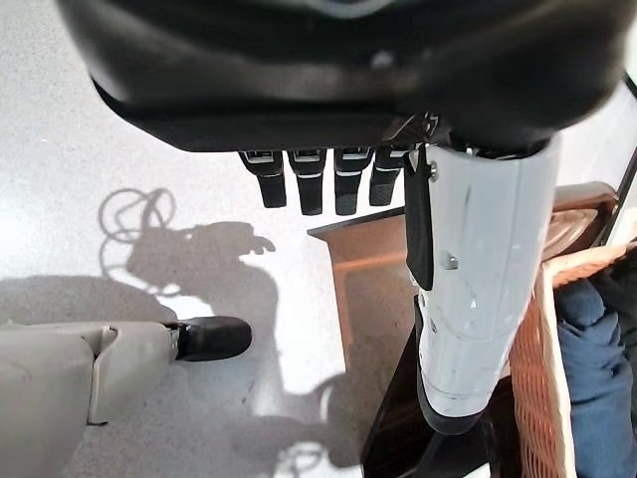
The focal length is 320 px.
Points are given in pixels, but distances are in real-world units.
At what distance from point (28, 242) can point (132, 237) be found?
12.8 centimetres

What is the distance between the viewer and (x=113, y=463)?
43.2 cm

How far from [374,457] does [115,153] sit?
638 mm

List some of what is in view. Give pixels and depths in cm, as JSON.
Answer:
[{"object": "box", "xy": [388, 289], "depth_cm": 61.9}, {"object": "navy garment", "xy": [602, 368], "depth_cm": 27.1}]

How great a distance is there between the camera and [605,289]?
0.30 m

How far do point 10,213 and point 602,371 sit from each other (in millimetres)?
714

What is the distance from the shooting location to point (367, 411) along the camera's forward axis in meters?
0.56

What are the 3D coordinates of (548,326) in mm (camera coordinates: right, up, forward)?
(178, -74, 259)

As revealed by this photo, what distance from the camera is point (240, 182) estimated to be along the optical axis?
582mm

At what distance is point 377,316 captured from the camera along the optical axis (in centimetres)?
59.9

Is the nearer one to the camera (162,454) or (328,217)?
(162,454)

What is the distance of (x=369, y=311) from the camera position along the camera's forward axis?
597 millimetres

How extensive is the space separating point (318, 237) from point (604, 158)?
43.63 inches

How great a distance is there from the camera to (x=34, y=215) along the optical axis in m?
0.46

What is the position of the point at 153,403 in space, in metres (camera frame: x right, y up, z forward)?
(-0.248, -0.243, 0.461)

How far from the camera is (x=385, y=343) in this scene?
23.33 inches
